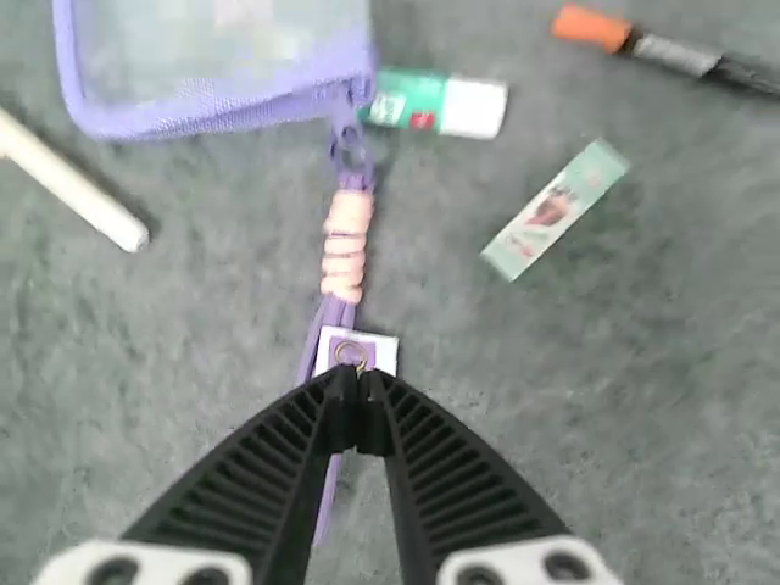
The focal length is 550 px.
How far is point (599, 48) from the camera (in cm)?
21.9
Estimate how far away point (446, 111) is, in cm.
20.1
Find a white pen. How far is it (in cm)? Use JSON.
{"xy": [74, 184], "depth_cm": 21.0}
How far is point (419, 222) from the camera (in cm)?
21.6
